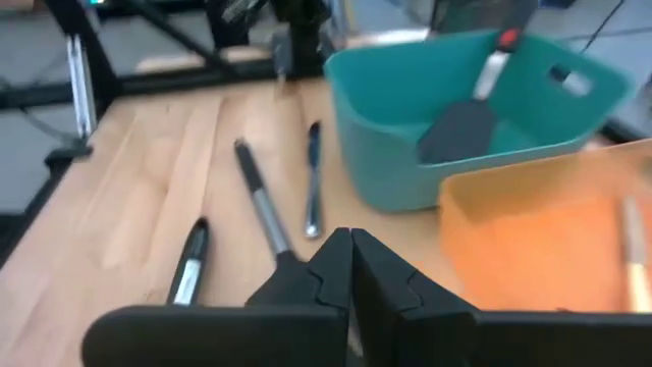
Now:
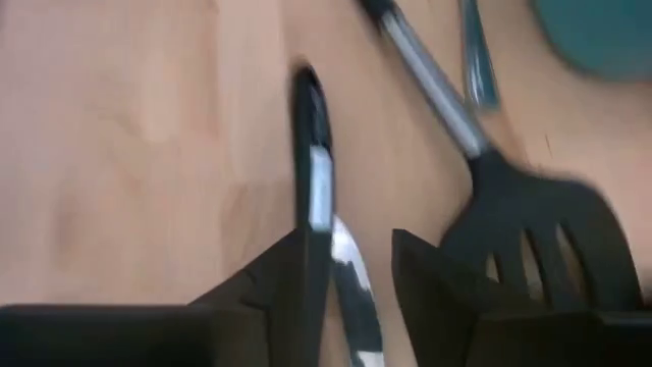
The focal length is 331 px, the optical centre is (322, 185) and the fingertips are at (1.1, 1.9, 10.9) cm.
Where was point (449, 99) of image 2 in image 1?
[276, 230]
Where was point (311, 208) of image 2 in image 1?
[177, 293]
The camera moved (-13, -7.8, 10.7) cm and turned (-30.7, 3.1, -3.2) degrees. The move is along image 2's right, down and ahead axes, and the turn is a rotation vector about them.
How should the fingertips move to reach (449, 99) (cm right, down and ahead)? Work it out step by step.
Same point in image 1: (276, 230)
Lens distortion: small
Without the rotation = (276, 230) rotated by (30.7, -3.1, 3.2) degrees = (255, 41)
Shift in x = 255 - 449 = -194 px
Pixels from centre = 255 - 322 = -67 px
Depth = (focal length · move right - pixels from centre · move ahead) / shift = (331 · (-13) - (-67) · 10.7) / (-194) = (-4303 - (-716.9)) / (-194) = -3586.1 / (-194) = 18.5 cm
Right of the camera = (x - centre x) · depth / focal length = (449 - 322) · 18.5 / 331 = 7.1 cm
Down from the camera = (y - centre y) · depth / focal length = (99 - 185) · 18.5 / 331 = -4.8 cm
Offset = (right, down, depth) - fingertips = (7.1, -4.8, 18.5) - (1.1, 1.9, 10.9) = (6.0, -6.7, 7.6) cm
Would the fingertips close on that exact spot? no
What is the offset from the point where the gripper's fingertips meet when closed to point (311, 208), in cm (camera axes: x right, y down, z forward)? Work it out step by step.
Same point in image 1: (177, 293)
Lens distortion: small
Without the rotation = (177, 293) rotated by (30.7, -3.1, 3.2) degrees = (157, 102)
Shift in x = 157 - 311 = -154 px
Pixels from centre = 157 - 322 = -165 px
Depth = (focal length · move right - pixels from centre · move ahead) / shift = (331 · (-13) - (-165) · 10.7) / (-154) = (-4303 - (-1765.5)) / (-154) = -2537.5 / (-154) = 16.5 cm
Right of the camera = (x - centre x) · depth / focal length = (311 - 322) · 16.5 / 331 = -0.5 cm
Down from the camera = (y - centre y) · depth / focal length = (208 - 185) · 16.5 / 331 = 1.1 cm
Offset = (right, down, depth) - fingertips = (-0.5, 1.1, 16.5) - (1.1, 1.9, 10.9) = (-1.6, -0.8, 5.6) cm
Would the fingertips close on that exact spot? no
